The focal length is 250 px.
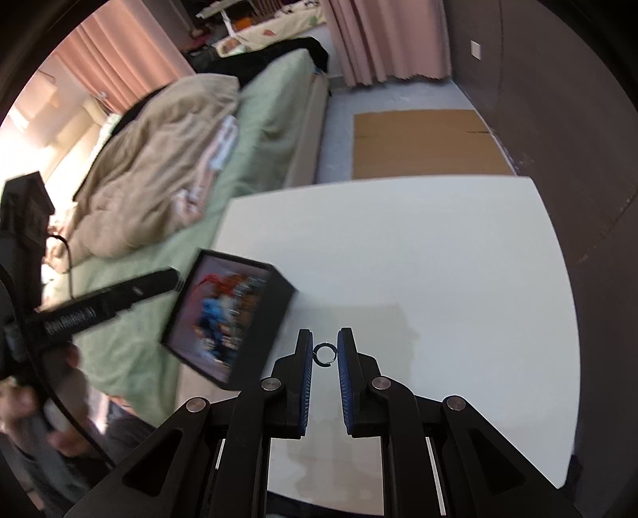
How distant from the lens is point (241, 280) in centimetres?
24.8

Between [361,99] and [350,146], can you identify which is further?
[361,99]

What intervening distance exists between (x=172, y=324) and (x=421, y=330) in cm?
25.3

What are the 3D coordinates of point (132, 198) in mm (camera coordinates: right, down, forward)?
(-387, -154, 373)

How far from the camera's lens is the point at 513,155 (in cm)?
68.6

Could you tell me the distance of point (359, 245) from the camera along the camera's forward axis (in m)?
0.260

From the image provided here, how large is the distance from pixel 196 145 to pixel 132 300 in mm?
462

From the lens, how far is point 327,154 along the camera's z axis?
3.391 feet

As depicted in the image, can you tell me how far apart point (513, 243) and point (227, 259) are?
0.995 feet

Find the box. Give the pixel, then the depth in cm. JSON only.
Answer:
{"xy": [263, 319], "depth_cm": 21.4}

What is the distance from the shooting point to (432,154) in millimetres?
860

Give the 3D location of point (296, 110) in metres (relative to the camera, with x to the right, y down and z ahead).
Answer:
(-0.086, -0.548, 0.688)

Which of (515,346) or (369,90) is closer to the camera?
(515,346)

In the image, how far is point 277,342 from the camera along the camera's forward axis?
24.1 cm

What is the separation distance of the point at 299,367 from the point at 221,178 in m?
0.436

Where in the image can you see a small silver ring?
[324, 354]

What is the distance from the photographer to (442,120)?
0.935 m

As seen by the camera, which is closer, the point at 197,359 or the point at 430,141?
the point at 197,359

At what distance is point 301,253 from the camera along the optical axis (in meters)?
0.278
